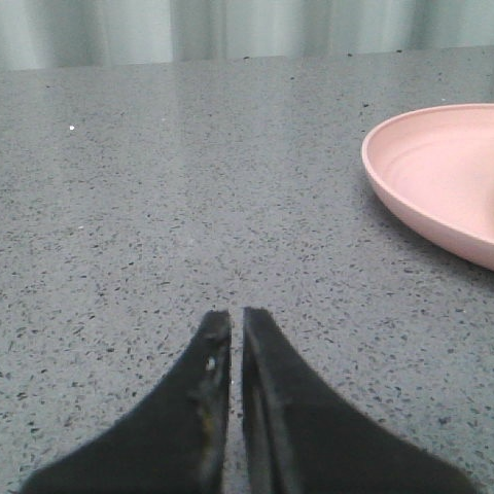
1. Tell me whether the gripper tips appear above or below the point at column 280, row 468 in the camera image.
above
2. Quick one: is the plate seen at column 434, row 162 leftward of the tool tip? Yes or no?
no
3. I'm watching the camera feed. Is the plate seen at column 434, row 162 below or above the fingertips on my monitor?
above
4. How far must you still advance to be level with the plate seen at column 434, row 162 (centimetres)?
20.8
